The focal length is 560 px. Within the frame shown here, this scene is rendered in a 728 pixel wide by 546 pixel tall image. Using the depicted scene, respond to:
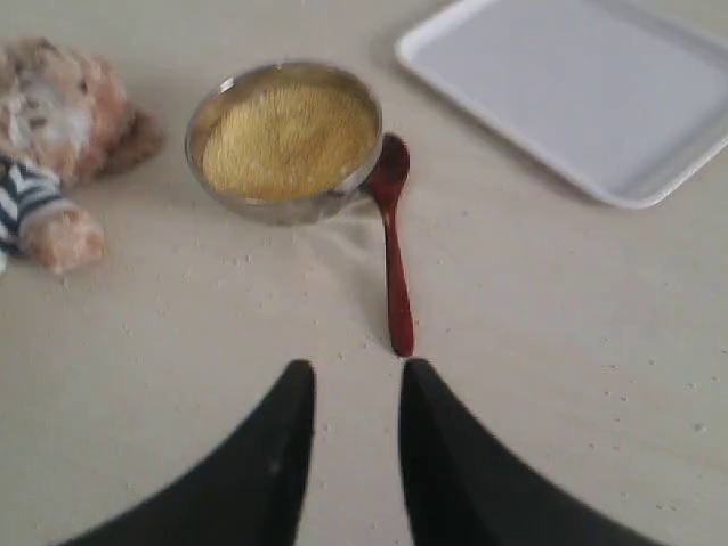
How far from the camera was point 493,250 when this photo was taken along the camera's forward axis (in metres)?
0.39

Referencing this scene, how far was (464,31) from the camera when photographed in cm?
50.4

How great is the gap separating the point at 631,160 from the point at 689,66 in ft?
0.38

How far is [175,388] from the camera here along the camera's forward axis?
365 millimetres

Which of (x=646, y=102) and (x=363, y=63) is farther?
(x=363, y=63)

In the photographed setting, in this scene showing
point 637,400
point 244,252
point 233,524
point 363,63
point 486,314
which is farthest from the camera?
point 363,63

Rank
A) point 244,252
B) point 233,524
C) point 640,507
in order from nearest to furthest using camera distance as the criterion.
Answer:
point 233,524 → point 640,507 → point 244,252

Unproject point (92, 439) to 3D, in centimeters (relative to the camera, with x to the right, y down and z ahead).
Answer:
(-16.7, 10.3, 35.5)

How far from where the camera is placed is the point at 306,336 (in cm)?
37.2

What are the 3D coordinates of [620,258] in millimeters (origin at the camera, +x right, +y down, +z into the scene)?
(170, -10, 377)

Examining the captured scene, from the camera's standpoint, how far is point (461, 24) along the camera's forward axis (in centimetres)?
50.9

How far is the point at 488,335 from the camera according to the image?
0.36 m

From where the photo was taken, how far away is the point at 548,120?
0.44 m

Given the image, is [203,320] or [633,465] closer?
[633,465]

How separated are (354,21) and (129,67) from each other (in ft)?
0.72

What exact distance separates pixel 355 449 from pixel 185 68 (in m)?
0.38

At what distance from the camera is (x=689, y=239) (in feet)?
1.24

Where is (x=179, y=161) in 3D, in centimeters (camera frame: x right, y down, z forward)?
(-15.2, -9.2, 46.1)

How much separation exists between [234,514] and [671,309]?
0.36m

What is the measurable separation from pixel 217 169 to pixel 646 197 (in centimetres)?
29.8

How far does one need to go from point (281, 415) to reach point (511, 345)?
11.20 inches

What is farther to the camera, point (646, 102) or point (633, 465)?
point (646, 102)

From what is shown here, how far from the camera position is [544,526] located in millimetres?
65
